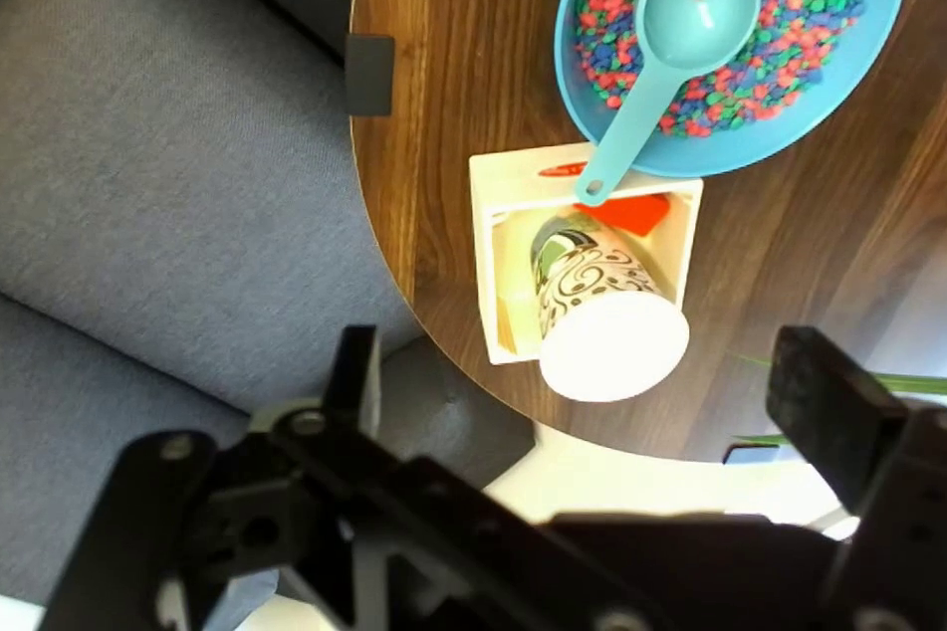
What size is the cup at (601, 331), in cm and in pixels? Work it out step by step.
True size ≈ 12.1 cm
Opposite edges: (532, 241), (646, 390)
Size in pixels = √((646 - 532)² + (390 - 241)²) = 188 px
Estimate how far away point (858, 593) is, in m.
0.072
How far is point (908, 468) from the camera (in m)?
0.096
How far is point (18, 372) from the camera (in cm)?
125.0
